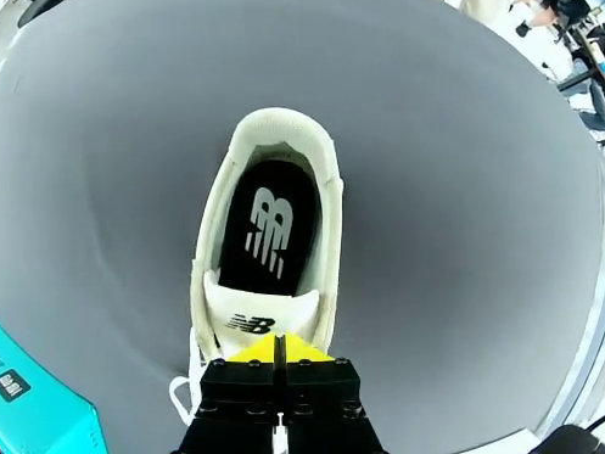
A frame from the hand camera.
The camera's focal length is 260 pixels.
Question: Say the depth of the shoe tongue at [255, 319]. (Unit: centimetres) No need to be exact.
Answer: About 12 cm

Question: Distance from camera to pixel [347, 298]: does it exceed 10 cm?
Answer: Yes

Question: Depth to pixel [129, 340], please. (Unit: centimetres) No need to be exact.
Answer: About 20 cm

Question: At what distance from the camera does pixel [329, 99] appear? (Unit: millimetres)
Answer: About 218 mm

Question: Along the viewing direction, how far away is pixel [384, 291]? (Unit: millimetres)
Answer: About 219 mm

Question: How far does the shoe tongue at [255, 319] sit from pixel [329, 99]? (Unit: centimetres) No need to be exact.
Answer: About 20 cm

